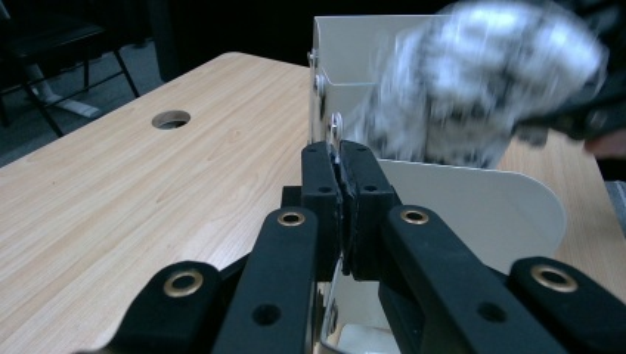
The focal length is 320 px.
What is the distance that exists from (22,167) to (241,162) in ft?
0.763

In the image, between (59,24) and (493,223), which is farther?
(59,24)

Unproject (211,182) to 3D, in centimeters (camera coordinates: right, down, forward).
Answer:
(-10.6, 0.5, 33.7)

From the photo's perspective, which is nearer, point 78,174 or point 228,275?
point 228,275

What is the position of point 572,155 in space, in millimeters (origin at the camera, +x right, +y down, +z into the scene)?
(326, -27, 399)

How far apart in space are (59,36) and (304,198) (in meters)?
1.724

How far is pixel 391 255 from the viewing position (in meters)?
0.076

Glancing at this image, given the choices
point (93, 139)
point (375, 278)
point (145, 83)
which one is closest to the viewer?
point (375, 278)

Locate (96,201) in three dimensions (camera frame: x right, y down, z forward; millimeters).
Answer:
(-210, 23, 310)

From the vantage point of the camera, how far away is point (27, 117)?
157.5 centimetres

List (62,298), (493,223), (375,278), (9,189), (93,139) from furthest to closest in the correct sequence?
(93,139) > (9,189) > (62,298) > (493,223) > (375,278)

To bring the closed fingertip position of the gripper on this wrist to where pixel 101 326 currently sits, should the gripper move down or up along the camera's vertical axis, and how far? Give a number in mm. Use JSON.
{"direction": "down", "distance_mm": 96}

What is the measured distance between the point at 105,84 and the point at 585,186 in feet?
7.168

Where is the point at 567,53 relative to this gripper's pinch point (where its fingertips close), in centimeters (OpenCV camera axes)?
(9.7, -5.9, 2.0)

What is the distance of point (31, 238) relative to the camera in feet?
0.899

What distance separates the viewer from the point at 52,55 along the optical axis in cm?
127.2

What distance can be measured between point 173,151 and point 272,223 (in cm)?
34.1

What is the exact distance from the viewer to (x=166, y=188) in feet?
1.076

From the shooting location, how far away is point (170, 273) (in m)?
0.062

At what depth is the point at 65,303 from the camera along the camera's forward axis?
232mm

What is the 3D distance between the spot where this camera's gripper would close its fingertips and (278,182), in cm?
23.3

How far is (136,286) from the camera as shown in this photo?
0.801ft

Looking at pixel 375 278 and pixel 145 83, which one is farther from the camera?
pixel 145 83

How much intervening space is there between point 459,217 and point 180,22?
1.441 metres

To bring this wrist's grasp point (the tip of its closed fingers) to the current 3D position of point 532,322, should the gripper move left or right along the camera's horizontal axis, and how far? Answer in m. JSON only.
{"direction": "right", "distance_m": 0.023}

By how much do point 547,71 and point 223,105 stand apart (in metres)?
0.403

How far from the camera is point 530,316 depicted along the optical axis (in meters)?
0.048
